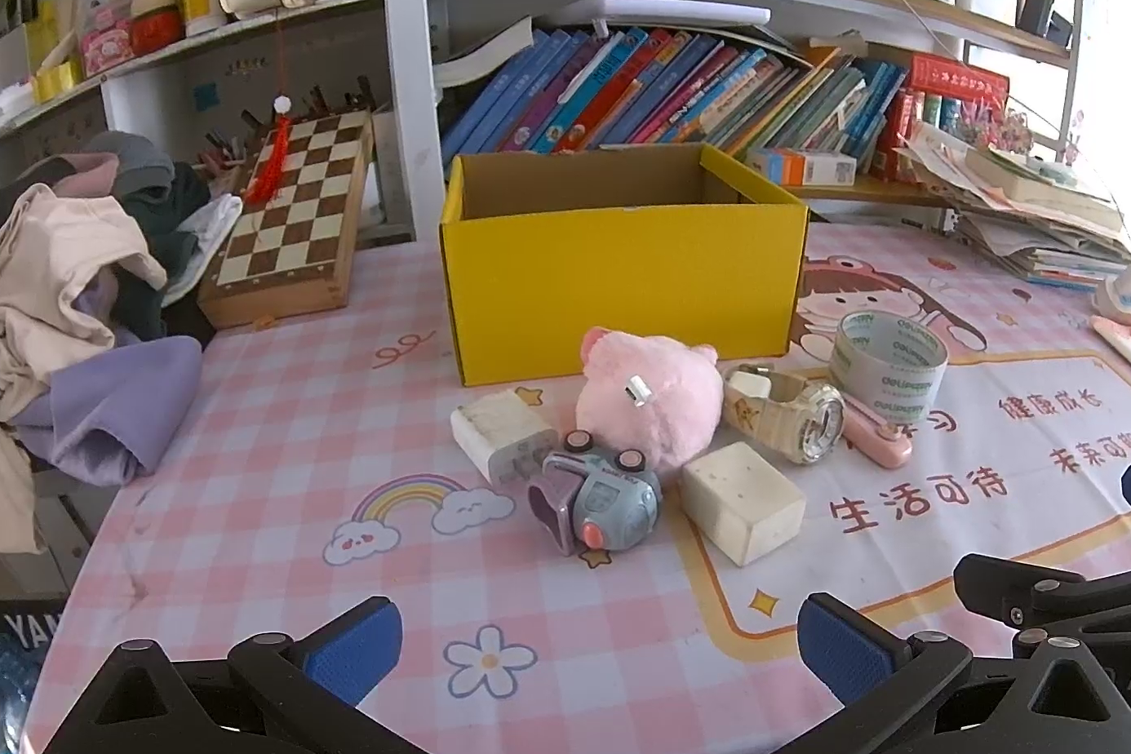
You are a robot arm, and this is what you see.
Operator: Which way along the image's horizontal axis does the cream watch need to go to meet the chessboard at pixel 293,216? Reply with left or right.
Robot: left
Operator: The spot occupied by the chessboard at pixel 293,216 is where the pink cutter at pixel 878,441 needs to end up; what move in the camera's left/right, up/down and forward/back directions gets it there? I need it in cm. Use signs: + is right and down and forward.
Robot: [-46.2, -22.1, +16.5]
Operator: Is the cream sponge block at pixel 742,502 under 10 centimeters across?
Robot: yes
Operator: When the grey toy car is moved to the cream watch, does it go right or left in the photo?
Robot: right
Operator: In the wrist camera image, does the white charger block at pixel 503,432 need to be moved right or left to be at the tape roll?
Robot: right
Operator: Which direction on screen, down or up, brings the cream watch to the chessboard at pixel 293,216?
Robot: up
